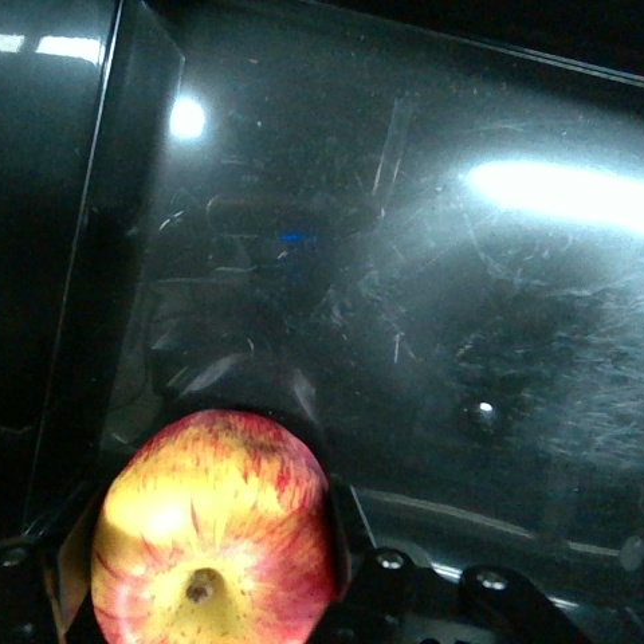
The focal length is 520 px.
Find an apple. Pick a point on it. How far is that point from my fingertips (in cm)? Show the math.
Where the fingertips would meet: at (215, 524), depth ≈ 16.4 cm
Apple: at (212, 544), depth ≈ 12.2 cm
Ahead = object depth - fingertip depth = 12.2 - 16.4 = -4.2 cm
Right of the fingertips ≈ 0.2 cm
Down from the fingertips ≈ -1.1 cm
Total distance = √(ahead² + right² + down²) = √((-4.2)² + 0.2² + (-1.1)²) = 4.3 cm
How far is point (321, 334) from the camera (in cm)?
17.5
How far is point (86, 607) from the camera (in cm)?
18.8
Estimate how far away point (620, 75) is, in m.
0.150
